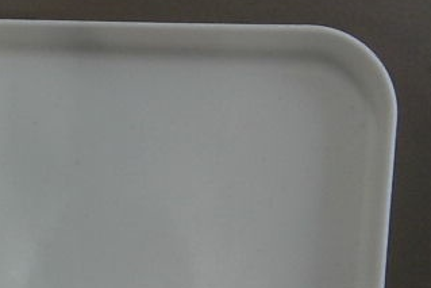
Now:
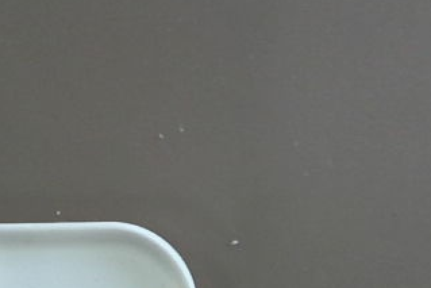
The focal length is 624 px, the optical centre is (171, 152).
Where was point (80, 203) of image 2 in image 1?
[272, 20]
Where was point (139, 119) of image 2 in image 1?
out of view
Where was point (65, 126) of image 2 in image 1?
out of view
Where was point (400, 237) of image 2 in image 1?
out of view
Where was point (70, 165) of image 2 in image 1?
out of view
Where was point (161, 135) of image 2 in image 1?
out of view
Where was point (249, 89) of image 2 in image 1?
out of view
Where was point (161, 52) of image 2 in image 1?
out of view
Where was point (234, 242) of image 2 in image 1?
out of view
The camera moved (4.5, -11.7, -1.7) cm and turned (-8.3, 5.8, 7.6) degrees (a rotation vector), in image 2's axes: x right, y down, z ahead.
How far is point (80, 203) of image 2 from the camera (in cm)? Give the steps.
In image 1: (272, 20)
Lens distortion: small
With the camera's turn undone = (272, 20) rotated by (8.3, -5.8, -7.6) degrees = (186, -85)
Shift in y = -85 - 203 = -288 px
Pixels from centre = -85 - 152 = -237 px
Depth = (focal length · move down - pixels from centre · move ahead) / shift = (624 · (-11.7) - (-237) · (-1.7)) / (-288) = (-7300.8 - 402.9) / (-288) = -7703.7 / (-288) = 26.7 cm
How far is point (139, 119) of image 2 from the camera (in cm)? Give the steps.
In image 1: out of view, so can't triangulate
Estimated depth ≈ 26.2 cm
